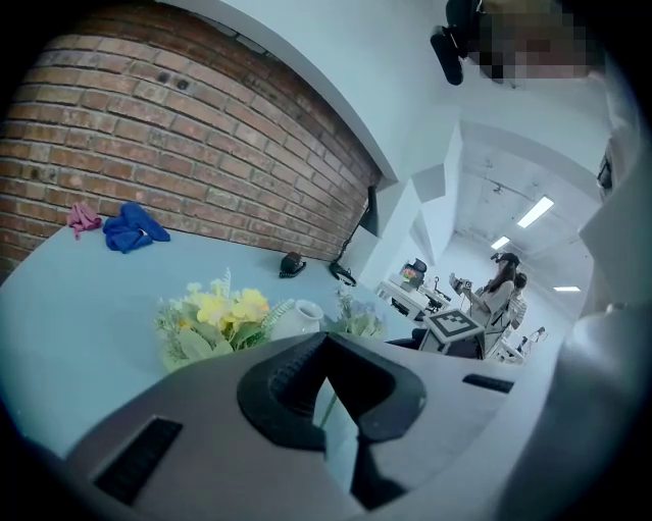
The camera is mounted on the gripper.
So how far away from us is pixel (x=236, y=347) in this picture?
145 mm
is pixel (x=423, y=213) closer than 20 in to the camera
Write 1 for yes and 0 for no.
0
